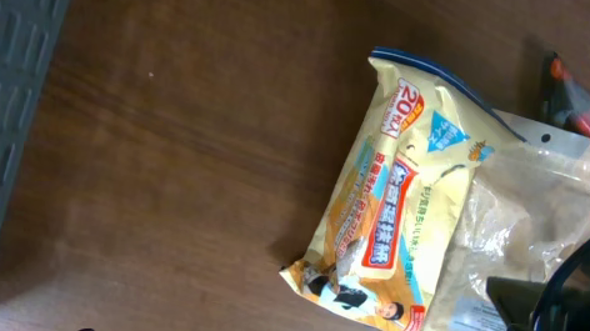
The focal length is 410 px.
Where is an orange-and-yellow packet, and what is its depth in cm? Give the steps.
Location: (366, 272)
Edge pixels: (353, 319), (453, 77)
Span in the image = sqrt((453 - 353)^2 + (319 - 77)^2) = 262 px
Actual span: about 19.2 cm
Distance from the camera = focal length * actual span / span in the image = 410 * 19.2 / 262 = 30.0 cm
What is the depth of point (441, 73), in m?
0.28
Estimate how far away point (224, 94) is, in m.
0.32
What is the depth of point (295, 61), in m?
0.32
